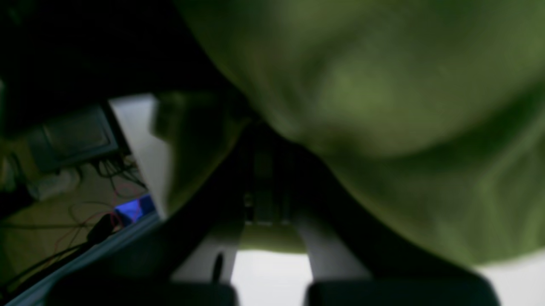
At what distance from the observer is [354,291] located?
36 millimetres

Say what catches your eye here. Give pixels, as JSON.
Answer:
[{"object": "T-shirt", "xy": [405, 106]}]
